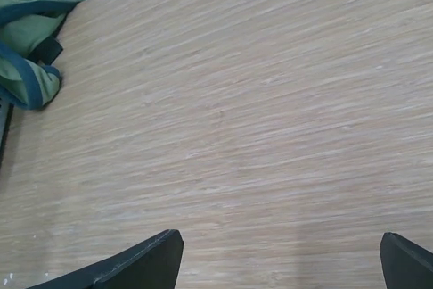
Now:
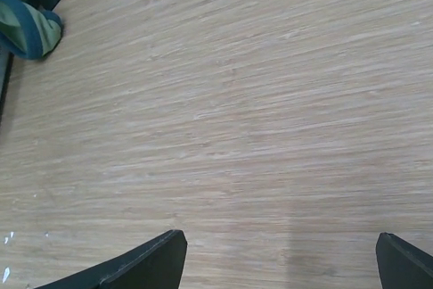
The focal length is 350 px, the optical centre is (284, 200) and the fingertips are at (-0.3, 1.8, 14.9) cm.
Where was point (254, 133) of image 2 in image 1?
[242, 168]
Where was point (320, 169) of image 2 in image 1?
[302, 198]
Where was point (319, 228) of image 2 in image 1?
[304, 251]
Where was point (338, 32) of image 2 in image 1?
[312, 76]
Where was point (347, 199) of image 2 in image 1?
[328, 223]
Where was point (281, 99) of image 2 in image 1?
[265, 137]
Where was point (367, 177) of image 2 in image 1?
[344, 203]
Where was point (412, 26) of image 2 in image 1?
[376, 69]
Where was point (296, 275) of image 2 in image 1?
out of view
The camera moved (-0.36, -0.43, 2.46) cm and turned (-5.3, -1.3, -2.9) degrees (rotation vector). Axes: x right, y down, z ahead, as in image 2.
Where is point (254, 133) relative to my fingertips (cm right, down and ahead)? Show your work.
Same point in image 1: (242, 168)
Lens distortion: small
Without the rotation = (242, 168) rotated by (5.3, 1.3, 2.9) degrees = (252, 133)
Parallax in x = 252 − 254 = -2 px, too small to triangulate
Estimated depth ≈ 27.8 cm
Right of the camera = (x − centre x) × depth ÷ focal length = (254 − 284) × 27.8 ÷ 350 = -2.4 cm
Down from the camera = (y − centre y) × depth ÷ focal length = (133 − 200) × 27.8 ÷ 350 = -5.3 cm
From the fingertips = (right, down, depth) − fingertips = (-2.4, -5.3, 27.8) − (-0.3, 1.8, 14.9) = (-2.1, -7.1, 12.9) cm
Between the fingers? no
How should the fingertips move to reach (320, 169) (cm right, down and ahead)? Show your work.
Same point in image 1: (302, 198)
Lens distortion: small
Without the rotation = (302, 198) rotated by (5.3, 1.3, 2.9) degrees = (311, 167)
Parallax in x = 311 − 320 = -9 px, too small to triangulate
Estimated depth ≈ 24.4 cm
Right of the camera = (x − centre x) × depth ÷ focal length = (320 − 284) × 24.4 ÷ 350 = 2.5 cm
Down from the camera = (y − centre y) × depth ÷ focal length = (169 − 200) × 24.4 ÷ 350 = -2.2 cm
From the fingertips = (right, down, depth) − fingertips = (2.5, -2.2, 24.4) − (-0.3, 1.8, 14.9) = (2.8, -4.0, 9.5) cm
Between the fingers? no
